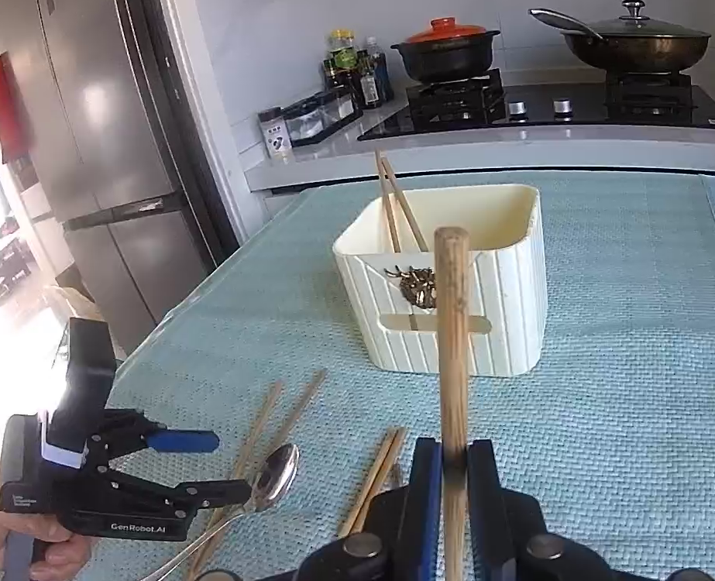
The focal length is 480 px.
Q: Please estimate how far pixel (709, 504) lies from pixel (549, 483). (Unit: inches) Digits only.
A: 4.5
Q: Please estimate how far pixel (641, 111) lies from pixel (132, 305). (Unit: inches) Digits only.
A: 62.4
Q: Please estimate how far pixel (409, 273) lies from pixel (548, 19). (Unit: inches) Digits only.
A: 22.1
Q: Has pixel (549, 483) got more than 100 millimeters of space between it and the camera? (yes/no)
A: yes
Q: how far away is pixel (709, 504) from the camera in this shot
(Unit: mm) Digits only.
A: 222
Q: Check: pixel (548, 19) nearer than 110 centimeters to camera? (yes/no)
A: yes
